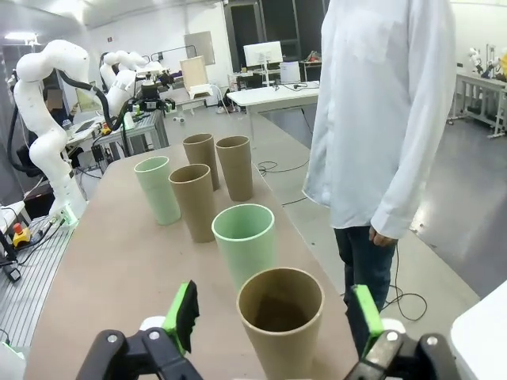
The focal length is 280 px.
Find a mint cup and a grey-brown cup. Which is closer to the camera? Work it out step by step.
Mint cup: at (243, 229), depth ≈ 44.3 cm
Grey-brown cup: at (203, 210), depth ≈ 57.6 cm
Compare the depths: 44.3 < 57.6
Answer: mint cup
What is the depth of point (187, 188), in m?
0.538
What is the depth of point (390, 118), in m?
0.573
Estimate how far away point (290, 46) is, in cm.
589.9
